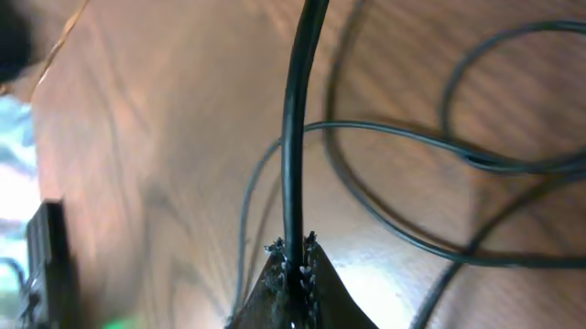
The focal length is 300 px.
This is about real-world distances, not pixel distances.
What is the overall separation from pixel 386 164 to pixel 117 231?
310mm

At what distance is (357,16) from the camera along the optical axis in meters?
0.226

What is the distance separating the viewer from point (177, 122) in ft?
1.057

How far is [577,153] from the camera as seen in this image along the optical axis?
14.0 centimetres

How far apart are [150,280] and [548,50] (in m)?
0.350

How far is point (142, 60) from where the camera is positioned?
40.0cm

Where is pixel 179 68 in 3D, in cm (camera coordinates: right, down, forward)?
(-13.0, -11.0, 34.5)

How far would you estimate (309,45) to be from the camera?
81 millimetres

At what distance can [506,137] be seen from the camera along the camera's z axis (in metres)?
0.157

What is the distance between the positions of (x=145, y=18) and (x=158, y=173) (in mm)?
252

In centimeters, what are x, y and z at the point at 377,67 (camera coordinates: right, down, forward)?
(6.1, -6.7, 20.7)

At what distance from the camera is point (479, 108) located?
0.548ft

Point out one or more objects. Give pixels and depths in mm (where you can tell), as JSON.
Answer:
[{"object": "dark block", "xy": [46, 265], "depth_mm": 372}, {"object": "black cable", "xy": [295, 128]}]

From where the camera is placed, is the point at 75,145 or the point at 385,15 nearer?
the point at 385,15

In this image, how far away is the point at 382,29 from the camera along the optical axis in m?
0.212

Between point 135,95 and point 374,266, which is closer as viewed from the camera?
point 374,266

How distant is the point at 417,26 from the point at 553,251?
15.1cm

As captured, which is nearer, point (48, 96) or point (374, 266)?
point (374, 266)
